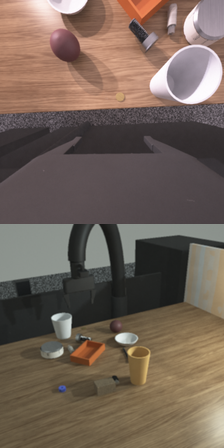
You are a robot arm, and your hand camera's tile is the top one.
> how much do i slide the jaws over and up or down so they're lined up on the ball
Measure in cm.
Left by 8.8 centimetres, then up by 16.6 centimetres
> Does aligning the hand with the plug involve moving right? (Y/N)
Y
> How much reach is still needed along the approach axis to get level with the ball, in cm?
Around 3.2 centimetres
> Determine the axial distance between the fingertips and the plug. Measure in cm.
Around 7.0 centimetres
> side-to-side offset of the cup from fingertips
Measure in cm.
Right by 15.2 centimetres
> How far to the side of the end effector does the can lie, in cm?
Right by 18.0 centimetres
